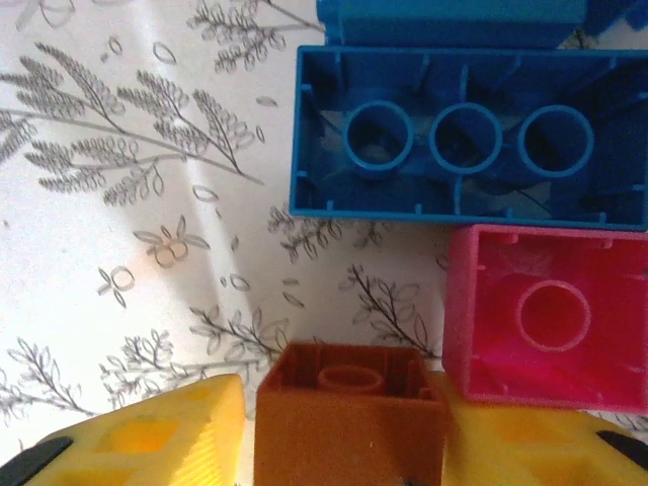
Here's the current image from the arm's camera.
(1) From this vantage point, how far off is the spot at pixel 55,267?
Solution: The depth of the spot at pixel 55,267 is 10.2 cm.
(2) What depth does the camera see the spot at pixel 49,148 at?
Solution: The spot at pixel 49,148 lies at roughly 10.2 cm from the camera.
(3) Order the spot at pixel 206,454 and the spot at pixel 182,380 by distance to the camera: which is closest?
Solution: For the spot at pixel 206,454 versus the spot at pixel 182,380, closer to the camera is the spot at pixel 206,454.
